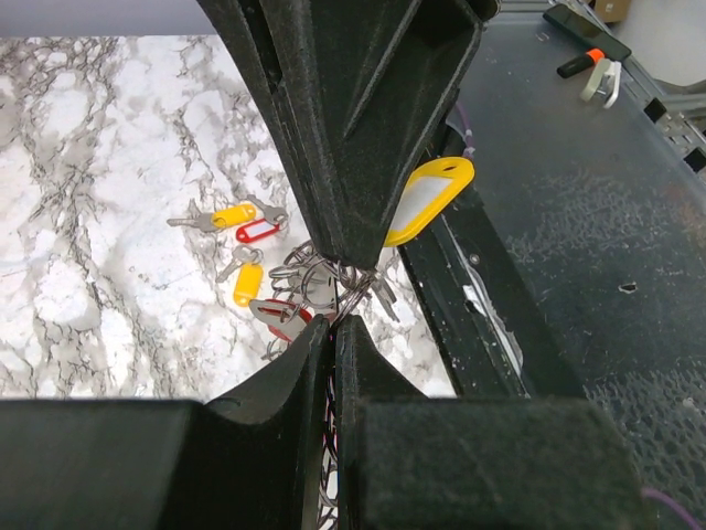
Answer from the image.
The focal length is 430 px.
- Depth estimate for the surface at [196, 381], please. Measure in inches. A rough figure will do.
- Its depth is about 15 in.
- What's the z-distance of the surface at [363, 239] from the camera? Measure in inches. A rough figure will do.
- Maybe 5 in.
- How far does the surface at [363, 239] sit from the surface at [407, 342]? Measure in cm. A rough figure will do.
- Straight line: 33 cm.
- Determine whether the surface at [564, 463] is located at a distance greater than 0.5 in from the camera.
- Yep.
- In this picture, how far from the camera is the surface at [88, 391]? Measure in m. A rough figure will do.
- Roughly 0.36 m from the viewpoint.
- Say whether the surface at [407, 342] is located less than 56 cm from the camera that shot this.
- Yep.
